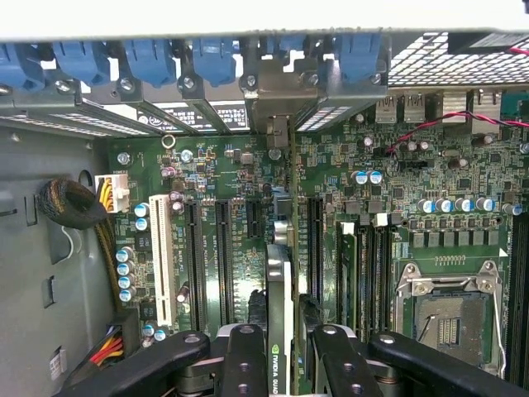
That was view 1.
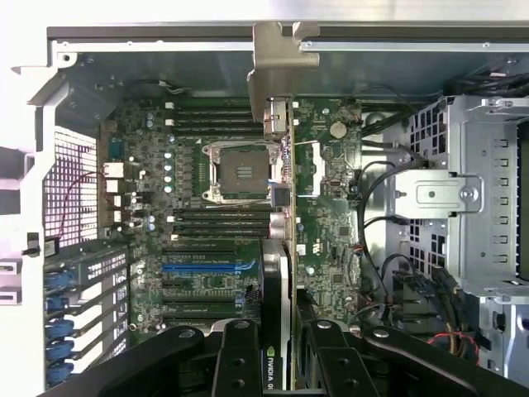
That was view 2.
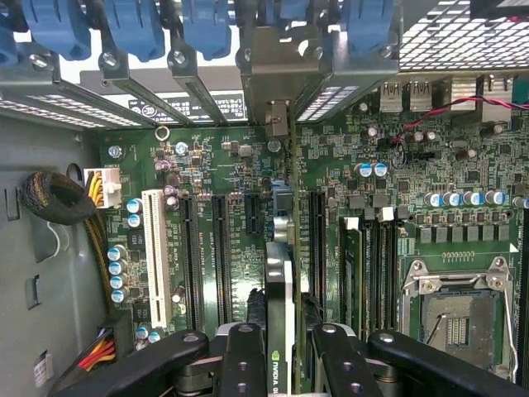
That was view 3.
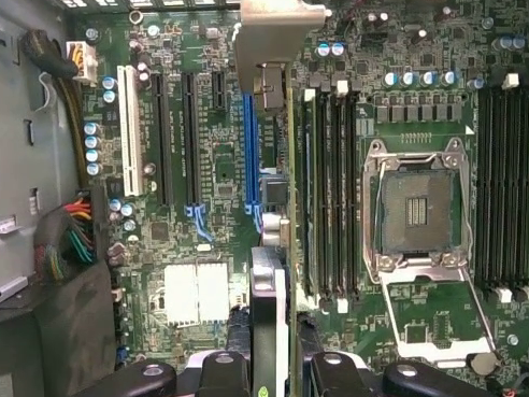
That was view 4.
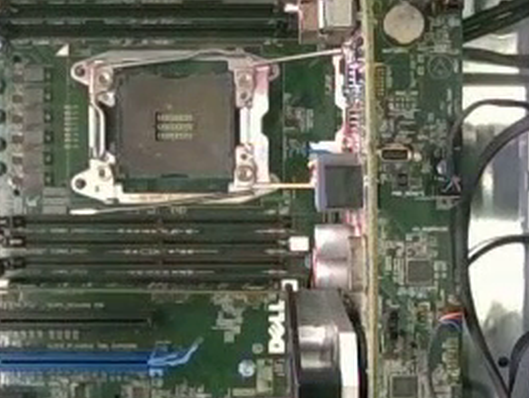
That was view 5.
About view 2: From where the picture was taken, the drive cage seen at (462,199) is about 317 mm away.
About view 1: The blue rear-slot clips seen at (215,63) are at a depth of 94 mm.
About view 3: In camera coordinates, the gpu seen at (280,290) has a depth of 132 mm.
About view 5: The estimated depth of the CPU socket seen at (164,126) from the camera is 397 mm.
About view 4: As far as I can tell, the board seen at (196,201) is 289 mm from the camera.
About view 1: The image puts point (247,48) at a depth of 101 mm.
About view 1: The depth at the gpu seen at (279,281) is 150 mm.
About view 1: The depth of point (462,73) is 156 mm.
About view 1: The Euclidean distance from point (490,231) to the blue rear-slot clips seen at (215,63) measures 217 mm.
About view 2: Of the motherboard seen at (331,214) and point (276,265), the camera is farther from the motherboard seen at (331,214).
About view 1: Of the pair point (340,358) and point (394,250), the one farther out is point (394,250).
